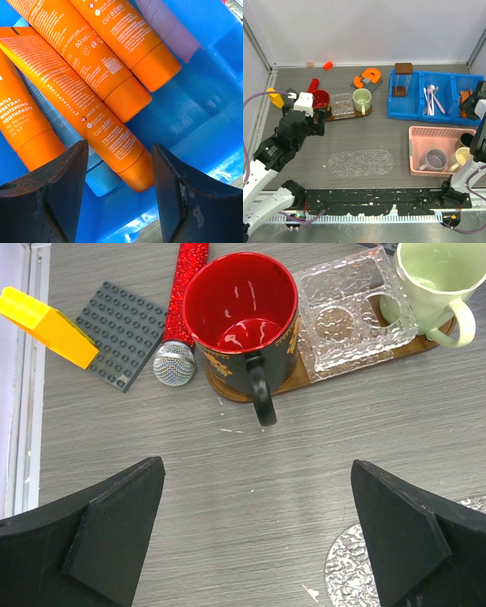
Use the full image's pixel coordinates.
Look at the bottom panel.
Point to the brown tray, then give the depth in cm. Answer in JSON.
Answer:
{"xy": [426, 346], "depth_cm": 36.7}

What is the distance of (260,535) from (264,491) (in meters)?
0.05

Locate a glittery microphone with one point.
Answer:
(183, 289)

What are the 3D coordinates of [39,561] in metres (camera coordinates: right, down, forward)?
(-0.042, 0.028, 0.069)

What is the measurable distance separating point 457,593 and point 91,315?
0.51 metres

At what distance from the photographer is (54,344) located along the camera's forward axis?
0.40 m

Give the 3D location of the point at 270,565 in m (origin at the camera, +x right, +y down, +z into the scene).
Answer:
(0.031, 0.154, 0.358)

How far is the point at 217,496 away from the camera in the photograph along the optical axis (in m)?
0.39

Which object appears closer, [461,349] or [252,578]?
[252,578]

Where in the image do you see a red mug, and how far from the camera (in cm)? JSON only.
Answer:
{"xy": [244, 303], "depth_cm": 36.5}

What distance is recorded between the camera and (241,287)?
340mm

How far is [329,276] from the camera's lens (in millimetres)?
324

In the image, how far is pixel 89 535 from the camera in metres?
0.09

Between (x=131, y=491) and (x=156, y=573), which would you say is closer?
(x=131, y=491)

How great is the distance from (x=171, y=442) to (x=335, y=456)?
0.20 m

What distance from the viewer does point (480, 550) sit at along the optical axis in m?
0.06

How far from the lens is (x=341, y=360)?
320 mm

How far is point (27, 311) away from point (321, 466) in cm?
36.5

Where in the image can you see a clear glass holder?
[345,307]

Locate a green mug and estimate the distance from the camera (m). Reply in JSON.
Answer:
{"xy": [445, 274], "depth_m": 0.354}

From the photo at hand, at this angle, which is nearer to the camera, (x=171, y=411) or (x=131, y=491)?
(x=131, y=491)

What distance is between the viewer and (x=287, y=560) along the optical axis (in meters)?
0.36
